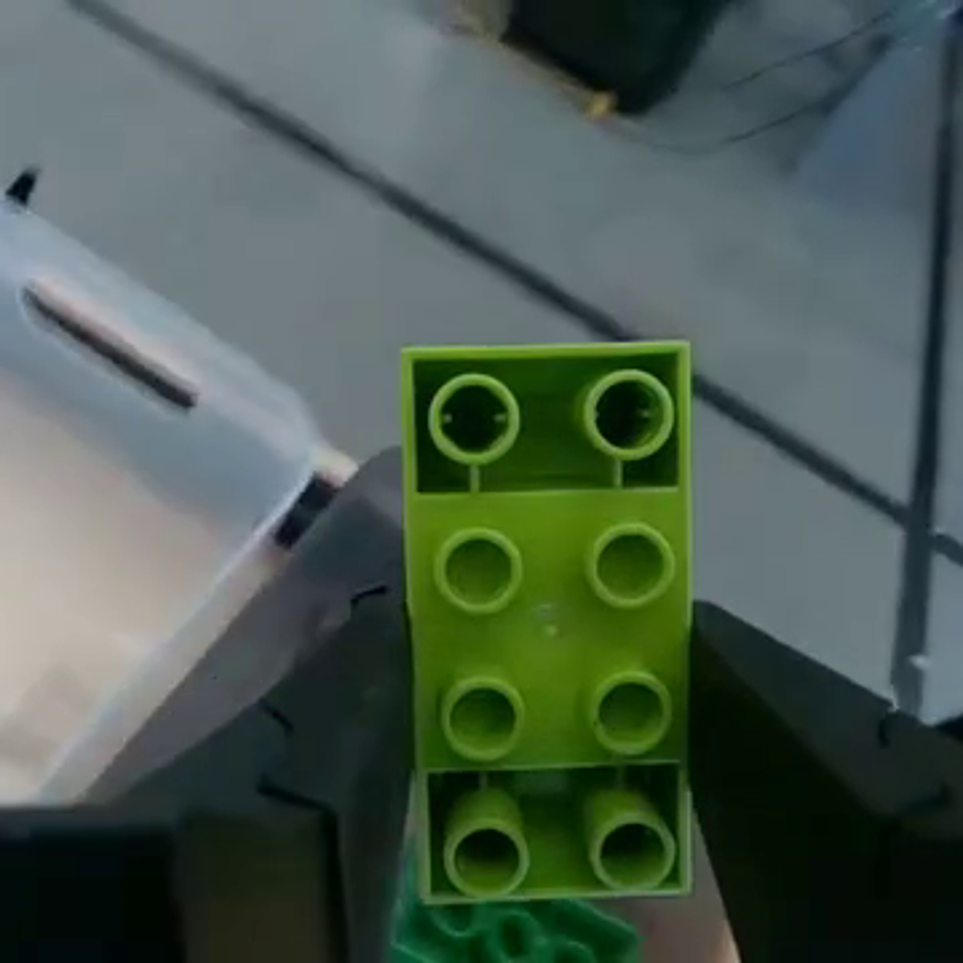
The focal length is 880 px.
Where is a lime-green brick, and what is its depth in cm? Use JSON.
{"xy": [552, 616], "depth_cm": 9.6}
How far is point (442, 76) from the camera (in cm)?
234.9
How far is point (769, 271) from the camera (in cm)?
237.2
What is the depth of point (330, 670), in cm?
8.3
